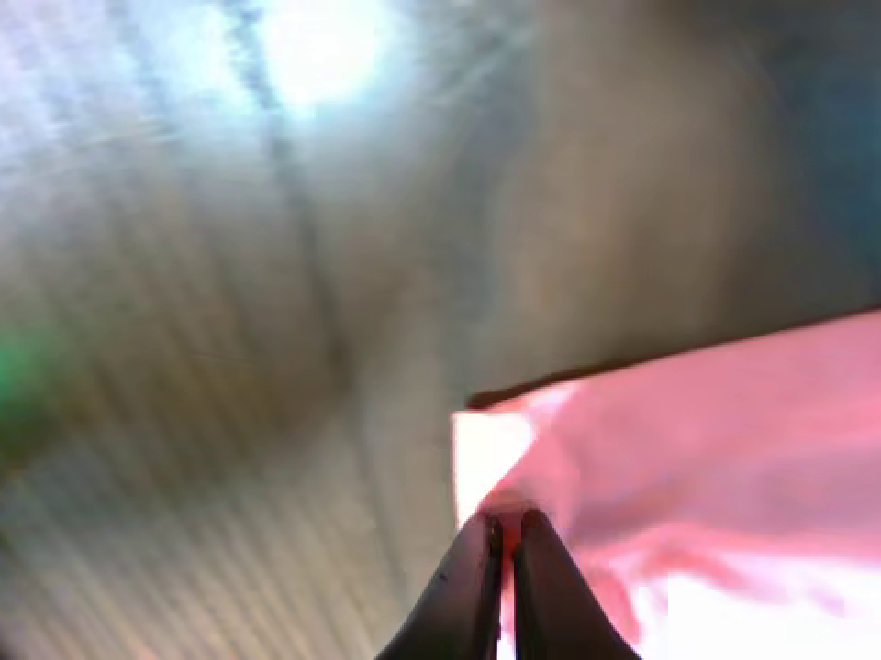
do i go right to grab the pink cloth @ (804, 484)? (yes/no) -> Yes.
